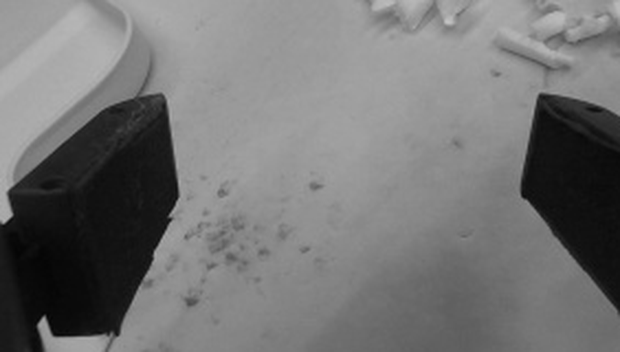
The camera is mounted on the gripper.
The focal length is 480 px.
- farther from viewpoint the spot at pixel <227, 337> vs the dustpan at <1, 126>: The dustpan at <1, 126>.
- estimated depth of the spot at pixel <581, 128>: 8.5 centimetres.
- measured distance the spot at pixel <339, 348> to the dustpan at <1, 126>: 18.6 centimetres.
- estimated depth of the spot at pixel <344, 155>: 15.2 centimetres.
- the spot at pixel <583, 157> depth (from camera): 8.4 centimetres.
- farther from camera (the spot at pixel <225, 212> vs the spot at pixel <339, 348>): The spot at pixel <225, 212>.
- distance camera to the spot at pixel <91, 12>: 23.1 centimetres.
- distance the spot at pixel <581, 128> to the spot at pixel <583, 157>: 0.5 centimetres.
